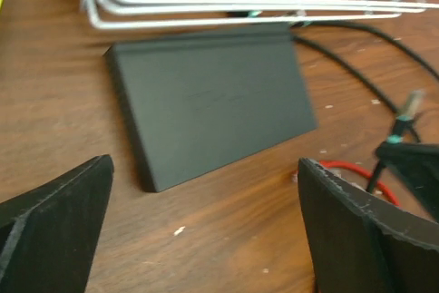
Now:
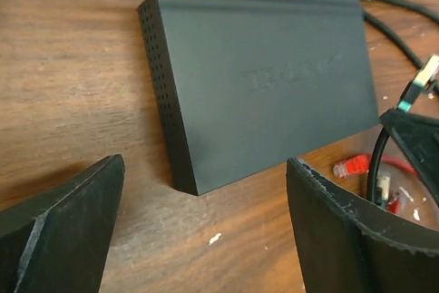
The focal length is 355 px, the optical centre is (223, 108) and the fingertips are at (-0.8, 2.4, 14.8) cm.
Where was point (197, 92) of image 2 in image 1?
[152, 114]
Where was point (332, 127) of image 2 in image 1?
[271, 133]
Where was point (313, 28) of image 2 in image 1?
[248, 57]
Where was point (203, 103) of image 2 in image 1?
[157, 122]
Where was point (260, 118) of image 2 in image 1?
[207, 129]
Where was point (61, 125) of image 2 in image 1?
[47, 147]
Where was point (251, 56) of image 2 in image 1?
[196, 83]
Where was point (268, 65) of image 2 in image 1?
[212, 88]
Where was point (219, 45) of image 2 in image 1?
[167, 77]
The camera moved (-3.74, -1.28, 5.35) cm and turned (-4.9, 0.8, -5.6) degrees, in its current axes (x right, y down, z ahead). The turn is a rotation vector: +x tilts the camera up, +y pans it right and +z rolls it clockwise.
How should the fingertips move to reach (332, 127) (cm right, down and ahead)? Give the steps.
Same point in image 1: (271, 133)
Lens distortion: small
Corrected for the turn = (271, 133) rotated by (4.9, -0.8, 5.6) degrees = (265, 107)
Shift in x = 265 - 332 = -67 px
Pixels from centre = 265 - 223 = 42 px
Depth = (focal length · move right - pixels from centre · move ahead) / shift = (355 · (-3.74) - 42 · 5.35) / (-67) = (-1327.7 - 224.7) / (-67) = -1552.4 / (-67) = 23.2 cm
Right of the camera = (x - centre x) · depth / focal length = (332 - 223) · 23.2 / 355 = 7.1 cm
Down from the camera = (y - centre y) · depth / focal length = (127 - 108) · 23.2 / 355 = 1.2 cm
Offset = (right, down, depth) - fingertips = (7.1, 1.2, 23.2) - (-0.8, 2.4, 14.8) = (7.9, -1.2, 8.4) cm
Is that point where the fingertips would close? no
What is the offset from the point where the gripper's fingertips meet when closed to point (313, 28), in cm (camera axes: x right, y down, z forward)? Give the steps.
Same point in image 1: (248, 57)
Lens distortion: small
Corrected for the turn = (248, 57) rotated by (4.9, -0.8, 5.6) degrees = (250, 28)
Shift in x = 250 - 313 = -63 px
Pixels from centre = 250 - 223 = 27 px
Depth = (focal length · move right - pixels from centre · move ahead) / shift = (355 · (-3.74) - 27 · 5.35) / (-63) = (-1327.7 - 144.45) / (-63) = -1472.15 / (-63) = 23.4 cm
Right of the camera = (x - centre x) · depth / focal length = (313 - 223) · 23.4 / 355 = 5.9 cm
Down from the camera = (y - centre y) · depth / focal length = (28 - 108) · 23.4 / 355 = -5.3 cm
Offset = (right, down, depth) - fingertips = (5.9, -5.3, 23.4) - (-0.8, 2.4, 14.8) = (6.7, -7.7, 8.6) cm
Is that point where the fingertips would close? no
